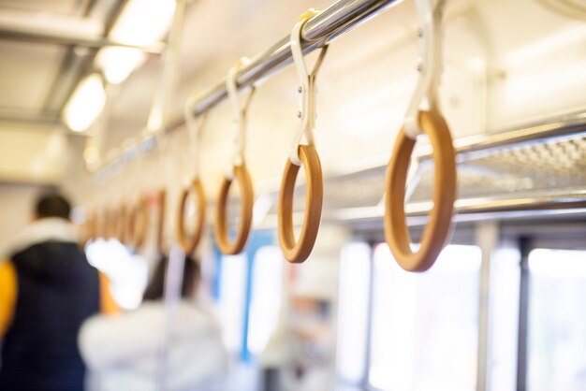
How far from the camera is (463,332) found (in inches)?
100

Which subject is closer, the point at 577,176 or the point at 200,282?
the point at 577,176

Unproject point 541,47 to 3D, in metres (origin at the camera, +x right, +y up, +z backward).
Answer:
(0.75, 0.45, -1.89)

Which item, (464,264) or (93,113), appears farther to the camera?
(93,113)

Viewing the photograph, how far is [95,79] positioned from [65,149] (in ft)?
7.04

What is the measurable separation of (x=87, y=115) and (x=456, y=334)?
3.14 m

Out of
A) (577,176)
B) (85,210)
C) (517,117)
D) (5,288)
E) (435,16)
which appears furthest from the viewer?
(85,210)

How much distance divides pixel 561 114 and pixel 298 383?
2.50 meters

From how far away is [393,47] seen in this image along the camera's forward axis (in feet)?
8.48

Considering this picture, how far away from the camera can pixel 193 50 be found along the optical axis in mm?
3607

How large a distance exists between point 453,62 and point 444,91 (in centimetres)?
10

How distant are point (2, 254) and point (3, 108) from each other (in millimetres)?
1316

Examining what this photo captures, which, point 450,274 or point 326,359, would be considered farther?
point 326,359

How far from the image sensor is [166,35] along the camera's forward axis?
8.21ft

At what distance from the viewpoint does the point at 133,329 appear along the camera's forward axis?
2500mm

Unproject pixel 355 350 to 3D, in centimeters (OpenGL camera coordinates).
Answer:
(31, -77, -312)

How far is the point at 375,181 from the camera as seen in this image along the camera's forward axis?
2023mm

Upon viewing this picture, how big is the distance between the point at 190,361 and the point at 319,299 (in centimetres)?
83

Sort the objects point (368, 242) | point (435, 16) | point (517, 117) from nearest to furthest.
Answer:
1. point (435, 16)
2. point (517, 117)
3. point (368, 242)

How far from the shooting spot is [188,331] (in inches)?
103

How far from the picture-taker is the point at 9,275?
2422 millimetres

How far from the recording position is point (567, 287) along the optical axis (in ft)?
6.61

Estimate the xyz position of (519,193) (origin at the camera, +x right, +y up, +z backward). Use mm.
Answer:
(497, 5, -1382)
